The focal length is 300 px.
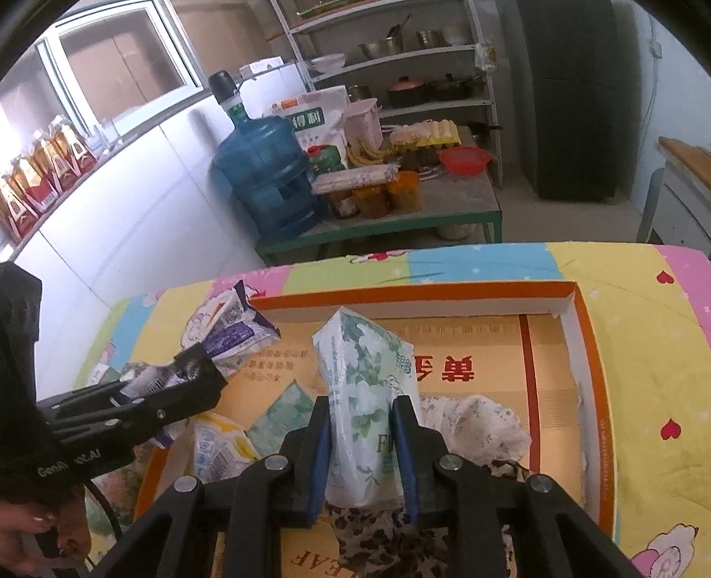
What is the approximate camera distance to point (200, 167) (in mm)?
796

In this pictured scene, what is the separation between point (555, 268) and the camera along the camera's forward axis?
21.5cm

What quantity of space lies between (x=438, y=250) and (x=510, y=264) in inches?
2.72

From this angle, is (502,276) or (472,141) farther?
(472,141)

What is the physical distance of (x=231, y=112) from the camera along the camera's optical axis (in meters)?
0.737

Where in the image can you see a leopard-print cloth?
[392,547]

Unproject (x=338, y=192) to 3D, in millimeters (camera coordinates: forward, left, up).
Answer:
(894, 52, 295)

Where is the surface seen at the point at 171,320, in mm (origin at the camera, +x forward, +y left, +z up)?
(351, 248, -35)

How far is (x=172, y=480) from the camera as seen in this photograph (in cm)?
17.6

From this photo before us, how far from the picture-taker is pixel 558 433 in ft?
0.415

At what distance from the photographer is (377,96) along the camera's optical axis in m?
1.673

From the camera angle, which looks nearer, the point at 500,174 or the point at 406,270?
the point at 406,270

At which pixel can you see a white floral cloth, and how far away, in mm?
(470, 424), 118 mm

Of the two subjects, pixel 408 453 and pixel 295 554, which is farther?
pixel 295 554

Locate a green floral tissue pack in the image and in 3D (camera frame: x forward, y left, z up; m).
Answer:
[362, 369], at (0.114, -0.003, -0.031)

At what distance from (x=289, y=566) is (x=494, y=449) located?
14.1 cm

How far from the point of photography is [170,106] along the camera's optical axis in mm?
732

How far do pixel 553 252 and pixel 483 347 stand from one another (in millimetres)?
123

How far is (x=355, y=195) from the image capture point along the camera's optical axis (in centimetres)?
87.4

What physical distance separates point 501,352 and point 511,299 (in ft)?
0.120
